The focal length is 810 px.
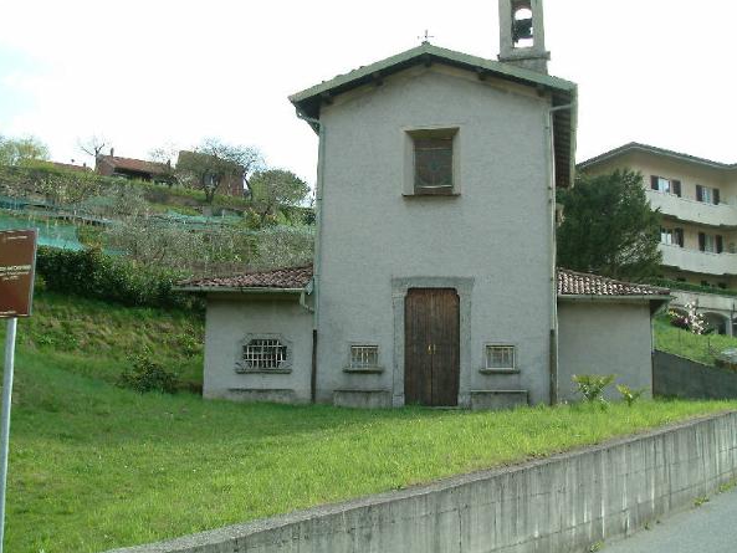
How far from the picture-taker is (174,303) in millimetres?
24284

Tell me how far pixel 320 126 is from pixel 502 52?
4999 millimetres

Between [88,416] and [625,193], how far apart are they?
23887 mm

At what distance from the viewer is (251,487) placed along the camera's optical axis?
7.42 meters

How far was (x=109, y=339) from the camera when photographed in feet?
70.3

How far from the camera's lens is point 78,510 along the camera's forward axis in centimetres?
759

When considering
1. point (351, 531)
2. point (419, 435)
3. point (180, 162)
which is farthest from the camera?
point (180, 162)

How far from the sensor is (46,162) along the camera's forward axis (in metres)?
62.6

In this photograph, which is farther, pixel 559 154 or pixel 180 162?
pixel 180 162

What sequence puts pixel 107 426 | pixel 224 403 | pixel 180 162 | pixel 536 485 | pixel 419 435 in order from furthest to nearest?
pixel 180 162, pixel 224 403, pixel 107 426, pixel 419 435, pixel 536 485

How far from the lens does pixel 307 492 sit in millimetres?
6887

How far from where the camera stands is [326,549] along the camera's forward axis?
5.10 meters

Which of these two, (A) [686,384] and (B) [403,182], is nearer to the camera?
(B) [403,182]

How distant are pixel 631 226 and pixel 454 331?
16.3m

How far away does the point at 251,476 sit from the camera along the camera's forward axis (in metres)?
8.08

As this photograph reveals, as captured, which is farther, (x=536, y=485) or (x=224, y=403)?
(x=224, y=403)

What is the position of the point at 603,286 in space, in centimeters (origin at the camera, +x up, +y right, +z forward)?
(-23, 540, 1854)

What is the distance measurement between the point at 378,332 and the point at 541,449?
9.00 meters

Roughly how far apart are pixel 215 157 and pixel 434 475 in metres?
57.7

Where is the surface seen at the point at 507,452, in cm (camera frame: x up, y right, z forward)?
(-179, 142, 821)

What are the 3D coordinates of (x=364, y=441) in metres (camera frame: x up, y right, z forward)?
(-2.01, -0.05, 9.80)

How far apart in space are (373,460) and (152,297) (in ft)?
55.8

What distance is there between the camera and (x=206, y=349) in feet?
57.5
